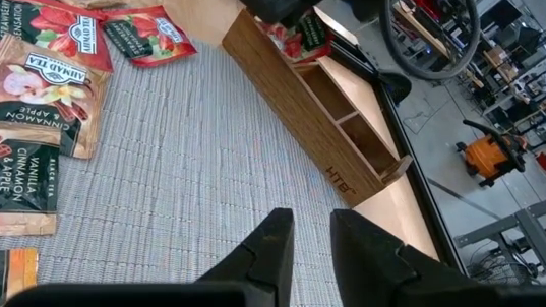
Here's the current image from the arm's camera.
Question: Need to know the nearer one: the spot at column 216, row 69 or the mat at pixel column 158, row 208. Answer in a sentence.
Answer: From the camera's viewpoint, the closer of the spot at column 216, row 69 and the mat at pixel column 158, row 208 is the mat at pixel column 158, row 208.

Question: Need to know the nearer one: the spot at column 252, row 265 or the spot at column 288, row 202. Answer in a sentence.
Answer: From the camera's viewpoint, the closer of the spot at column 252, row 265 and the spot at column 288, row 202 is the spot at column 252, row 265.

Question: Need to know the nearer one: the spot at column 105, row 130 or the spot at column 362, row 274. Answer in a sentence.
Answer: From the camera's viewpoint, the closer of the spot at column 105, row 130 and the spot at column 362, row 274 is the spot at column 362, row 274.

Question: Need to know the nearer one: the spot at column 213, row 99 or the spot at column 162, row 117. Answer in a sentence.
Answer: From the camera's viewpoint, the closer of the spot at column 213, row 99 and the spot at column 162, row 117 is the spot at column 162, row 117.

